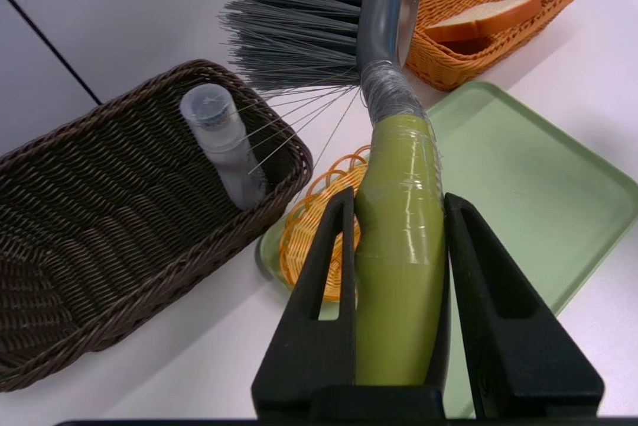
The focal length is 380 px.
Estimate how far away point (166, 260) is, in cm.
39.8
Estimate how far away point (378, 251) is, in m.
0.109
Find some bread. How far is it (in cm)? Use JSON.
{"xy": [472, 21], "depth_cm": 44.5}
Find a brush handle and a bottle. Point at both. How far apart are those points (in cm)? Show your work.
Brush handle: at (401, 259), depth ≈ 10.7 cm
Bottle: at (207, 104), depth ≈ 29.8 cm
Gap across the image ≈ 16.8 cm
Depth gap = 29.8 − 10.7 = 19.1 cm
Distance = √(gap across the image² + depth gap²) = √(16.8² + 19.1²) = 25.4 cm
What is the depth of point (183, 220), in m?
0.422
